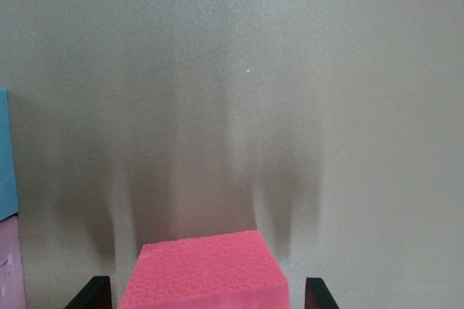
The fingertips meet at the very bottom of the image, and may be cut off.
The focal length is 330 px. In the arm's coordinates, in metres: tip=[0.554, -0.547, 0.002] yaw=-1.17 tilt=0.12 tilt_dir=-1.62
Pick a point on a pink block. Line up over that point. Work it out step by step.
Pink block: at (202, 304)
Spot straight below the gripper: (208, 296)
Error right in the picture ≈ -0.003 m
Error up in the picture ≈ 0.025 m (measured parallel to the ground, though from here the point appears below the landing spot)
Picture right, in the arm's axes = (cos(yaw), sin(yaw)) = (cos(-1.17), sin(-1.17)) = (0.390, -0.921)
Picture up, in the arm's axes = (-sin(yaw), cos(yaw)) = (0.921, 0.390)
Move = error right × picture right + error up × picture up = -0.003 × (0.390, -0.921) + 0.025 × (0.921, 0.390) = (0.022, 0.013) m
New position = tip + move = (0.554, -0.547) + (0.022, 0.013) = (0.576, -0.534) m
Length of the move = √(0.022² + 0.013²) = 0.026 m
Lined up already (within 0.02 m)? 0.026 ≥ 0.02, so no
